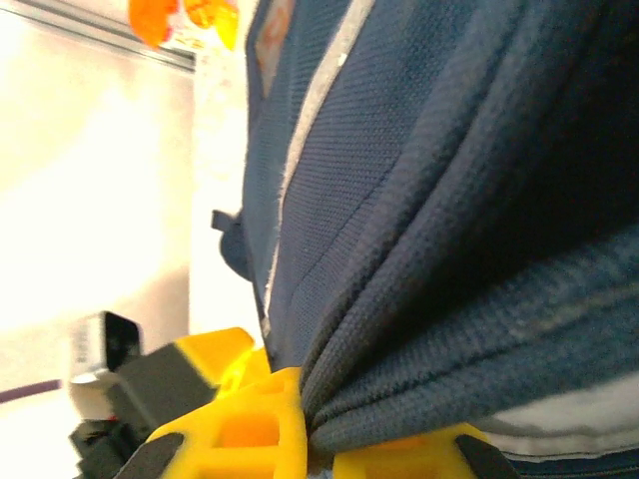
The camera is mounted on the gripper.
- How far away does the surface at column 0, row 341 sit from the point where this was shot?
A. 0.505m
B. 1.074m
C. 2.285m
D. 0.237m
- A
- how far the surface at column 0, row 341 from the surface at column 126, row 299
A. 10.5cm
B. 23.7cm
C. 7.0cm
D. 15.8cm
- D
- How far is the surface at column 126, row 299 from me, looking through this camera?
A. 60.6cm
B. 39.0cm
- A
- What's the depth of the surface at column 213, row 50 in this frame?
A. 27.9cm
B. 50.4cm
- B
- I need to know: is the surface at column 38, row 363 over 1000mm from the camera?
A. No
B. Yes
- A
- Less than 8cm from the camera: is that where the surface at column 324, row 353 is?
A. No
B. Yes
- B
